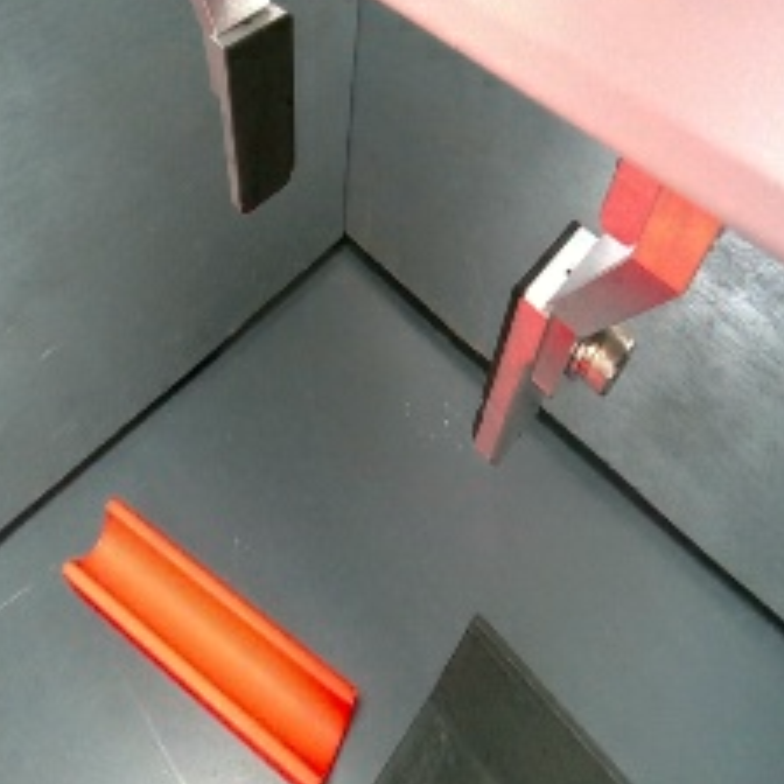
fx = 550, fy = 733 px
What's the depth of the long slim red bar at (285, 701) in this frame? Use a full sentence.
The estimated depth of the long slim red bar at (285, 701) from the camera is 0.254 m.

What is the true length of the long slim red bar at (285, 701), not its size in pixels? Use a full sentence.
Measured end to end, the long slim red bar at (285, 701) is approximately 0.145 m.

